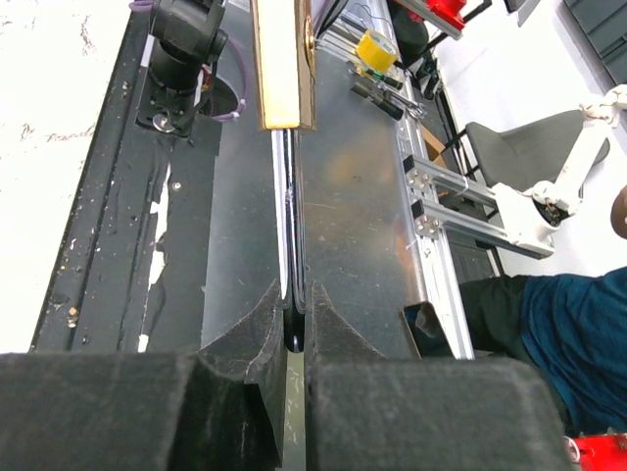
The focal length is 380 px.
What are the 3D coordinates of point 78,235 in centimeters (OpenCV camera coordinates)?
(-25.5, -0.6, 40.8)

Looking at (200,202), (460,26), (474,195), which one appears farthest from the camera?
(460,26)

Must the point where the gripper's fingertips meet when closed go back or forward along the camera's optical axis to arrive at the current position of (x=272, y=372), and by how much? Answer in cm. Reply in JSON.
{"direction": "back", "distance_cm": 8.5}

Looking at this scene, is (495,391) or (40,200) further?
(40,200)

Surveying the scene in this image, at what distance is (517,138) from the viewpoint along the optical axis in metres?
2.157

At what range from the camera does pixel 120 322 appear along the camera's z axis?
0.392 m

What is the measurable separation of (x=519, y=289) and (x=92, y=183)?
940mm

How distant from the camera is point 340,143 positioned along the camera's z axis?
28.05 inches

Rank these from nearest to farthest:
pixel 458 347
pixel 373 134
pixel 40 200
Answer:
pixel 40 200
pixel 458 347
pixel 373 134

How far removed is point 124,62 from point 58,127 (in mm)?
154

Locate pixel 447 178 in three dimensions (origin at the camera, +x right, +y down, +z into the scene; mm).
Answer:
(280, -133, 819)

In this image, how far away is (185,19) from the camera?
44.4 centimetres

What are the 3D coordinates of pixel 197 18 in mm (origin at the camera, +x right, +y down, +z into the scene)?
(-140, -262, 448)

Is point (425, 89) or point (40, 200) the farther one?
point (425, 89)

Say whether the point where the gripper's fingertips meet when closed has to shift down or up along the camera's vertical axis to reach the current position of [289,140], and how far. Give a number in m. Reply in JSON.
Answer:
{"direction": "up", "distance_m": 0.041}

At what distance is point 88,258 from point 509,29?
291.8cm

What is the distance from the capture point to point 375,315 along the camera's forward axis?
578 millimetres

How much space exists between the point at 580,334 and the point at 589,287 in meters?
0.113

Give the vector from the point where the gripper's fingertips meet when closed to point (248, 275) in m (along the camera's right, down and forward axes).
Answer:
(-0.080, 0.026, 0.343)

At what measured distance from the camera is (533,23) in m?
2.341

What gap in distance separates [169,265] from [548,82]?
2502 mm

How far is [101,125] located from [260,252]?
0.255 meters

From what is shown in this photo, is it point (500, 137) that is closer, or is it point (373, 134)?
point (373, 134)

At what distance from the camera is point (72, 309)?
37.6cm

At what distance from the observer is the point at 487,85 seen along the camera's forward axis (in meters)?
2.563

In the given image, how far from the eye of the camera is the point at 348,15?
3.131ft

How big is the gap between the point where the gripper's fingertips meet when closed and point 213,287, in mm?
335
